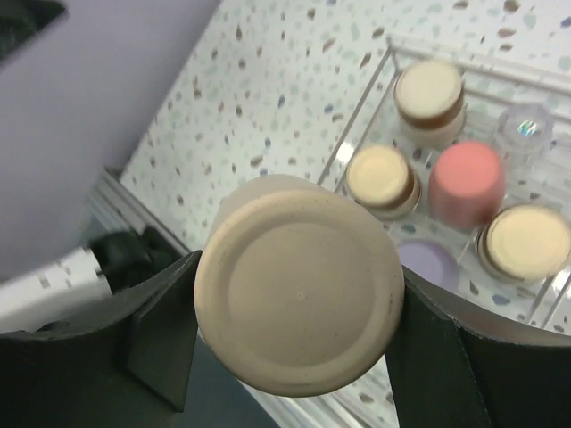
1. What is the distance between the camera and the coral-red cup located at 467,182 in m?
0.31 m
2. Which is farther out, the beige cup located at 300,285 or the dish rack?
the dish rack
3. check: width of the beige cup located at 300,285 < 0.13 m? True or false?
true
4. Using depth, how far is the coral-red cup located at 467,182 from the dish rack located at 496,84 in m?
0.23 m
